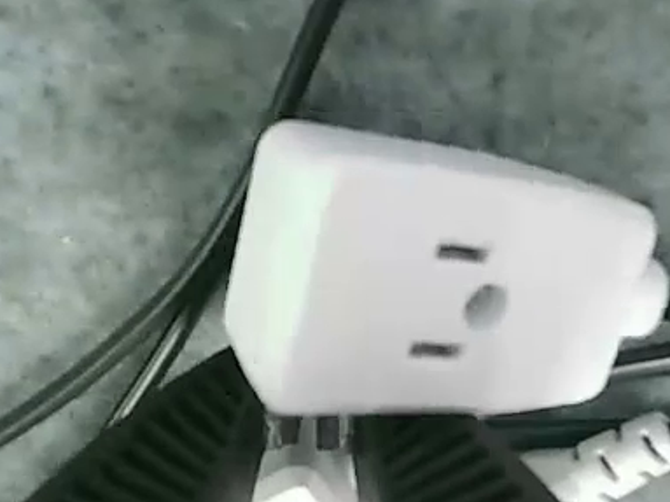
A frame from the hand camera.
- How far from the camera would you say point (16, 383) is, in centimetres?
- 12.7 cm.
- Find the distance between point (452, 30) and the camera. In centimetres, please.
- 9.9 cm.
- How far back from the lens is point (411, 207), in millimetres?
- 86 mm.
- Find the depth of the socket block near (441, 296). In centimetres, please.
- 9.3 cm.
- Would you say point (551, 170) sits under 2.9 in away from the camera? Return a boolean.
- False
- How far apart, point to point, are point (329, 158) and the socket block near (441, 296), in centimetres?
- 2.3 cm.
